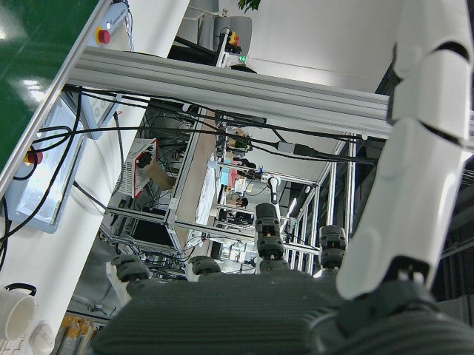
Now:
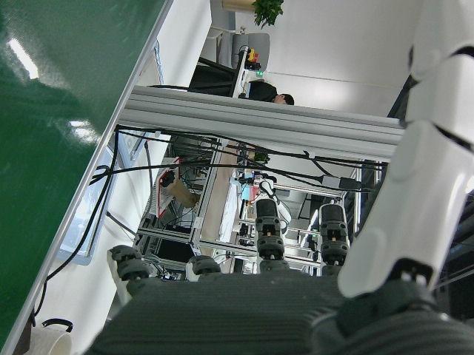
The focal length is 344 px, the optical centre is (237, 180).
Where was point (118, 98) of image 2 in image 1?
[72, 49]
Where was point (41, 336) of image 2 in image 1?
[3, 298]
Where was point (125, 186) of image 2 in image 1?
[94, 158]
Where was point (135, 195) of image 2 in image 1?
[106, 169]
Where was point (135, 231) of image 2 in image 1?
[105, 205]
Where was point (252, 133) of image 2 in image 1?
[212, 98]
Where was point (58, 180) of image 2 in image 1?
[4, 117]
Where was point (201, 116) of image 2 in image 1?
[163, 80]
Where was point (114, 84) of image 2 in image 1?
[67, 33]
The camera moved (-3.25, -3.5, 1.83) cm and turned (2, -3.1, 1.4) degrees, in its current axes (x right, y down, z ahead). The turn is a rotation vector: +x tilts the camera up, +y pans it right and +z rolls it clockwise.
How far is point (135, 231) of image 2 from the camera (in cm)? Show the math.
Same point in image 1: (105, 205)
Lens distortion: small
Corrected for the turn = (105, 205) rotated by (-2, 3.1, -1.4) degrees = (126, 219)
Shift in y = 219 − 231 = -12 px
Pixels from centre = 219 − 180 = 39 px
Depth = (focal length × move down − pixels from centre × move ahead) ÷ shift = (344 × (-3.5) − 39 × 1.83) ÷ (-12) = (-1204 − 71.37) ÷ (-12) = -1275.37 ÷ (-12) = 106.3 cm
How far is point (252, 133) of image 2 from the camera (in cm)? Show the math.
Same point in image 1: (212, 98)
Lens distortion: small
Corrected for the turn = (212, 98) rotated by (-2, 3.1, -1.4) degrees = (229, 111)
Shift in x = 229 − 252 = -23 px
Pixels from centre = 229 − 237 = -8 px
Depth = (focal length × move right − pixels from centre × move ahead) ÷ shift = (344 × (-3.25) − (-8) × 1.83) ÷ (-23) = (-1118 − (-14.64)) ÷ (-23) = -1103.36 ÷ (-23) = 48.0 cm
